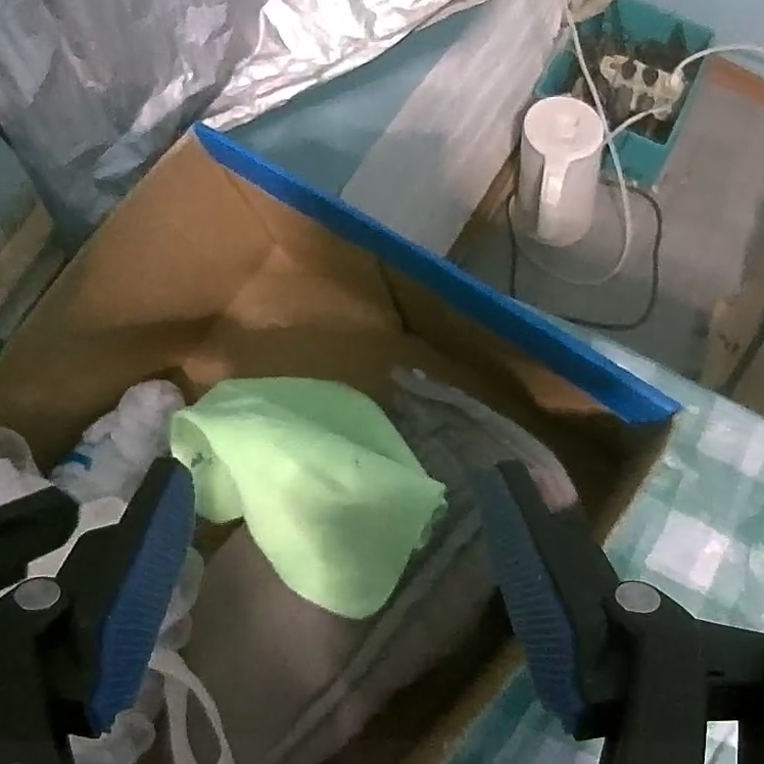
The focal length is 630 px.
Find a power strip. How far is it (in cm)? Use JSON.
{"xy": [645, 85], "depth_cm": 102.2}
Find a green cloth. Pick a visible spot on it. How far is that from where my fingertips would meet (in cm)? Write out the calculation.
Where the fingertips would meet: at (342, 489), depth ≈ 12.9 cm
Green cloth: at (313, 483), depth ≈ 19.6 cm
Forward = object depth − fingertip depth = 19.6 − 12.9 = 6.7 cm
Right of the fingertips ≈ -0.9 cm
Down from the fingertips ≈ 1.7 cm
Straight-line distance = √(forward² + right² + down²) = √(6.7² + (-0.9)² + 1.7²) = 7.0 cm
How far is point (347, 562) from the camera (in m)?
0.197
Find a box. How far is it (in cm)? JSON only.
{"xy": [118, 258], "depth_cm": 26.9}
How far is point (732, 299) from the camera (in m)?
0.934
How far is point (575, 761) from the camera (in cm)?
21.6
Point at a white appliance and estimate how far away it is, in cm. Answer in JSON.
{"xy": [563, 177], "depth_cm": 84.3}
